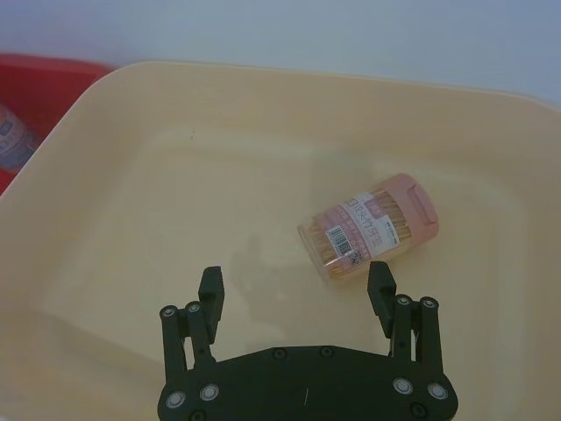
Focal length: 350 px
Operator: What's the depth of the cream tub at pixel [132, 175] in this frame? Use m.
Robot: The depth is 0.314 m.
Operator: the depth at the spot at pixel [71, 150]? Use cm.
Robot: 26.6 cm, roughly.
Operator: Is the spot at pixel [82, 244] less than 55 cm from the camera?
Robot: Yes
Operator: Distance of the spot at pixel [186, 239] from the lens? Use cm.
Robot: Maybe 27.7 cm.
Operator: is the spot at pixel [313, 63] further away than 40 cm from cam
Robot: No
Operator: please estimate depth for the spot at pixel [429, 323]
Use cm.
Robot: Estimated at 13.7 cm.
